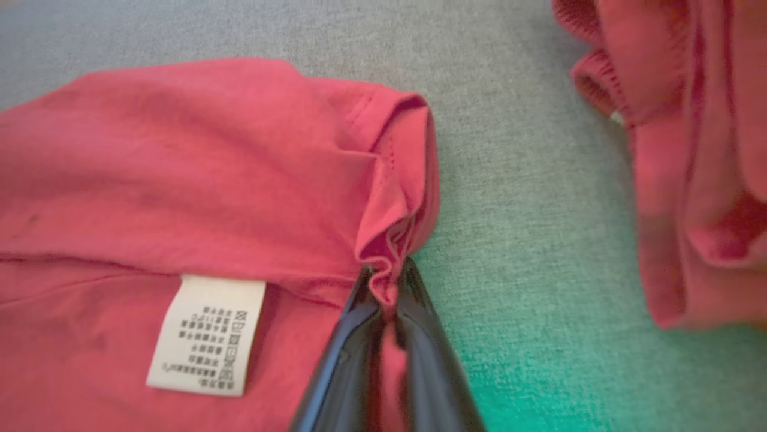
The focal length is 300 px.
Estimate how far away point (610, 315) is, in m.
0.09
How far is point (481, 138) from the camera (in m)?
0.11
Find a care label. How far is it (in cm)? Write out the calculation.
Location: (207, 333)
Edge pixels: (193, 392), (217, 278)
Apparent size = sqrt((217 - 193)^2 + (392 - 278)^2) = 116 px
True size: about 3.4 cm
Distance from the camera = focal length * true size / apparent size = 300 * 3.4 / 116 = 8.8 cm
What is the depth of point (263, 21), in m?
0.14
